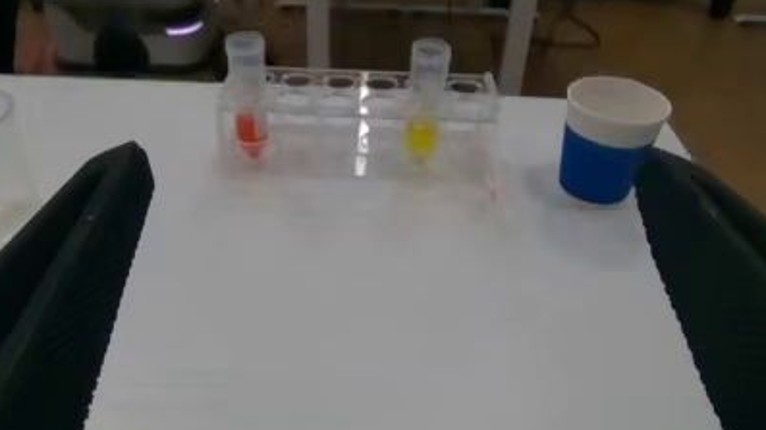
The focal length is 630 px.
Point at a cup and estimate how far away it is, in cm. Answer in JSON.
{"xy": [624, 130], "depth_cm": 46.8}
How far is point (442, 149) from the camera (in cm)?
56.6
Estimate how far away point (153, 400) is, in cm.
38.1
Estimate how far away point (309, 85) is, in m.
0.560
